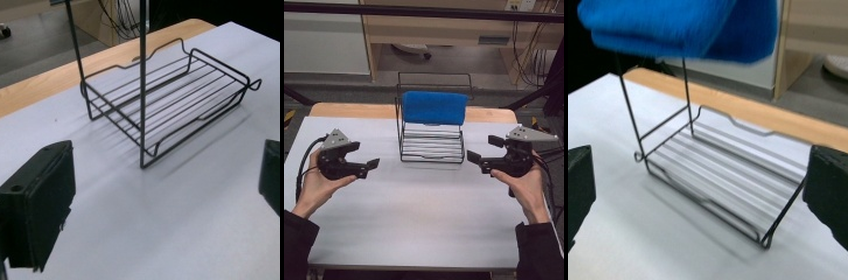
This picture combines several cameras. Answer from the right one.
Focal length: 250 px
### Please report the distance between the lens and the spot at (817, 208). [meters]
I'd say 0.098 m.

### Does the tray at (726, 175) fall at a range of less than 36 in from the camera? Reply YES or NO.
YES

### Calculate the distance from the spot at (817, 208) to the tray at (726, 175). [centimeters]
Around 27.6 cm.

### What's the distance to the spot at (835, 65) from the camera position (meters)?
1.666 m, roughly.

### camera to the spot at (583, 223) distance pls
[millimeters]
Estimated at 316 mm.

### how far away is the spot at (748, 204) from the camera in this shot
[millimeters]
I'd say 332 mm.

